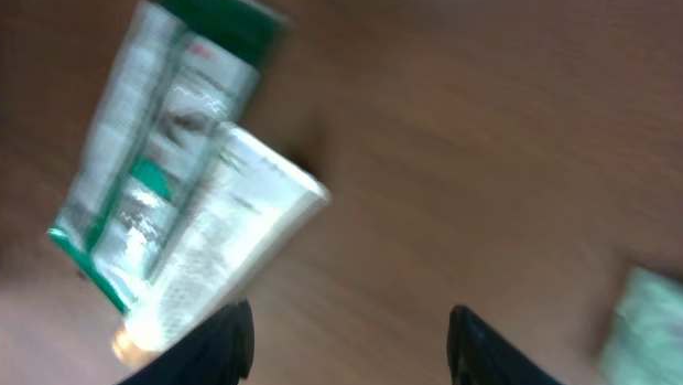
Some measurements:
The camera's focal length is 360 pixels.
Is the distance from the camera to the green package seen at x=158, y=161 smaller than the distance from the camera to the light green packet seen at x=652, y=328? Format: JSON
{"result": false}
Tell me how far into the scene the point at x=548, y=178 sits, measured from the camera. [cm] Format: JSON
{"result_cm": 21}
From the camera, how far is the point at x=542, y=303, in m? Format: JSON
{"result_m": 0.21}
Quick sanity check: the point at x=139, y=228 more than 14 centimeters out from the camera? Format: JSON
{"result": true}
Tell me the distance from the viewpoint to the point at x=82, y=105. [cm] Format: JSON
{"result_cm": 36}
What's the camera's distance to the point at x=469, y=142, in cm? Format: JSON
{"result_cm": 22}
